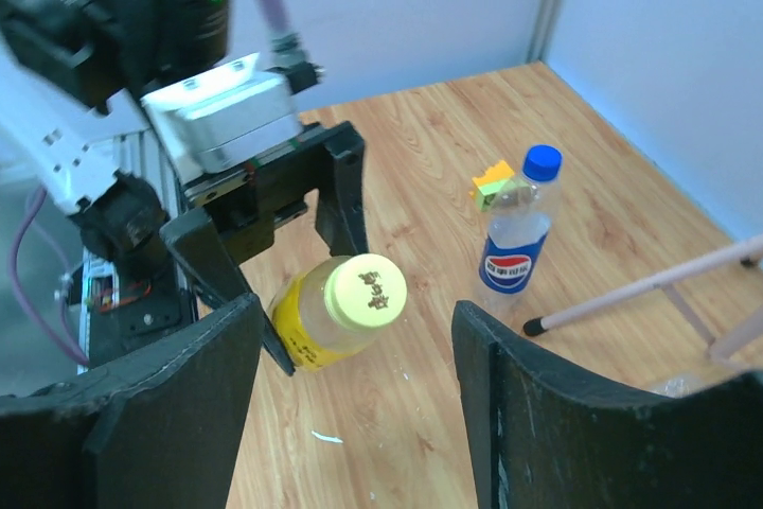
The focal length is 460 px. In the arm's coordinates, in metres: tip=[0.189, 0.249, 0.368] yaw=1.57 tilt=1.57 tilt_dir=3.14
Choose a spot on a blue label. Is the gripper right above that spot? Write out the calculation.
Blue label: pixel (510, 264)
Spot straight below the gripper: below the image
Error right in the image: about 0.141 m
Error up in the image: about 0.199 m
Image right, in the arm's axes = (cos(yaw), sin(yaw)) = (cos(1.57), sin(1.57)) = (0.001, 1.000)
Image up, in the arm's axes = (-sin(yaw), cos(yaw)) = (-1.000, 0.001)
Move = error right * image right + error up * image up = 0.141 * (0.001, 1.000) + 0.199 * (-1.000, 0.001) = (-0.199, 0.141) m
Goal = tip + move = (0.189, 0.249) + (-0.199, 0.141) = (-0.010, 0.390) m
Distance to move = sqrt((-0.199)^2 + 0.141^2) = 0.244 m
Lined up (within 0.02 m)? 0.244 >= 0.02, so no
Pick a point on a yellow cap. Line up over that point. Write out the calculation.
Yellow cap: pixel (366, 290)
Spot straight below the gripper: below the image
Error right in the image: about 0.003 m
Error up in the image: about 0.020 m
Image right, in the arm's axes = (cos(yaw), sin(yaw)) = (cos(1.57), sin(1.57)) = (0.001, 1.000)
Image up, in the arm's axes = (-sin(yaw), cos(yaw)) = (-1.000, 0.001)
Move = error right * image right + error up * image up = 0.003 * (0.001, 1.000) + 0.020 * (-1.000, 0.001) = (-0.020, 0.003) m
Goal = tip + move = (0.189, 0.249) + (-0.020, 0.003) = (0.169, 0.252) m
Distance to move = sqrt((-0.020)^2 + 0.003^2) = 0.02022 m
Lined up to begin with (within 0.02 m)? 0.02022 >= 0.02, so no
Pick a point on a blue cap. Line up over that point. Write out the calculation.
Blue cap: pixel (542, 161)
Spot straight below the gripper: below the image
Error right in the image: about 0.146 m
Error up in the image: about 0.218 m
Image right, in the arm's axes = (cos(yaw), sin(yaw)) = (cos(1.57), sin(1.57)) = (0.001, 1.000)
Image up, in the arm's axes = (-sin(yaw), cos(yaw)) = (-1.000, 0.001)
Move = error right * image right + error up * image up = 0.146 * (0.001, 1.000) + 0.218 * (-1.000, 0.001) = (-0.218, 0.146) m
Goal = tip + move = (0.189, 0.249) + (-0.218, 0.146) = (-0.029, 0.395) m
Distance to move = sqrt((-0.218)^2 + 0.146^2) = 0.262 m
Lined up to begin with (within 0.02 m)? 0.262 >= 0.02, so no
